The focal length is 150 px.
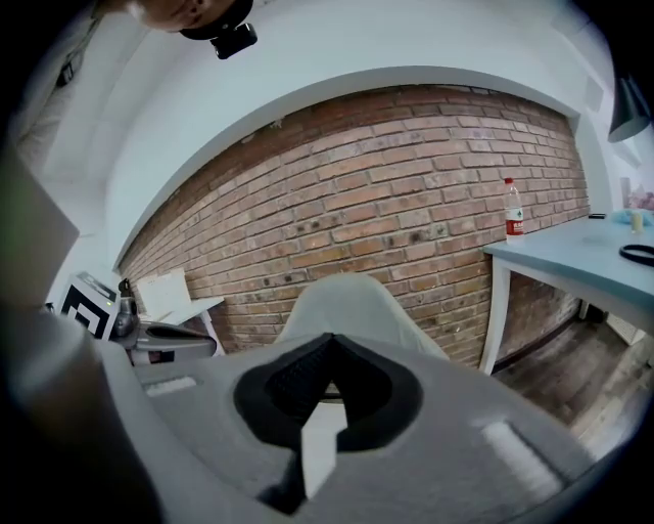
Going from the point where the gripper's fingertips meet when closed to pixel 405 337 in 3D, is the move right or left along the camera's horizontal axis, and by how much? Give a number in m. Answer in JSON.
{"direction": "right", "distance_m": 0.192}

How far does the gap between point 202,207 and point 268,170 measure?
0.43 metres

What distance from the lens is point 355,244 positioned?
0.54 metres

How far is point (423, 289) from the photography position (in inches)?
20.23

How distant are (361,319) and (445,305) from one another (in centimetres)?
37.1

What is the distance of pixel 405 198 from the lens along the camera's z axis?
0.48m

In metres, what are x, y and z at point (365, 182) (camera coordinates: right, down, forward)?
(0.122, -0.260, 0.494)

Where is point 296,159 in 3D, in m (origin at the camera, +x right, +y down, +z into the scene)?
(-0.125, -0.376, 0.522)

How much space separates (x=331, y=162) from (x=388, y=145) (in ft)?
0.70

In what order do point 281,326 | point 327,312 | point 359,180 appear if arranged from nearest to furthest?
point 327,312 < point 359,180 < point 281,326

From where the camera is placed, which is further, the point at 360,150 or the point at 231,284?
the point at 231,284

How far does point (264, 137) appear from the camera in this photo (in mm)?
527

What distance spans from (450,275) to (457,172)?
0.38m

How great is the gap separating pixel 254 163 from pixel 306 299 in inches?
23.12

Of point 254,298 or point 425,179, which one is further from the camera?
point 254,298

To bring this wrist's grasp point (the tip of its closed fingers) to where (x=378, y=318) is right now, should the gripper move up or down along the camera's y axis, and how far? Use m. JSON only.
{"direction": "down", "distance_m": 0.109}

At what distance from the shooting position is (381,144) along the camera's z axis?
1.502ft

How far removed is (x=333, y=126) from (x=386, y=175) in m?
0.28

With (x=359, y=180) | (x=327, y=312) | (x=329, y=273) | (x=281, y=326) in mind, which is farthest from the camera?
(x=281, y=326)

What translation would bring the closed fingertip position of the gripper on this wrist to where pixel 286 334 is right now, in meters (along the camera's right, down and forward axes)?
(-0.122, 0.173, 0.318)

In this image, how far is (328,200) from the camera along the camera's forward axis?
0.53 metres

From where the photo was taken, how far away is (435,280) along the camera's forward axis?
0.50 meters

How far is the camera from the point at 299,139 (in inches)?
19.90

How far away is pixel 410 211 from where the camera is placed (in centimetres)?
48.1

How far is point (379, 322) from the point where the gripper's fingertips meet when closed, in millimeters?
335

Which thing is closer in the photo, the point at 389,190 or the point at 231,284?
the point at 389,190

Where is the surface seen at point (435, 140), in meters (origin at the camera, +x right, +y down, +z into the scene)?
(0.385, -0.428, 0.415)
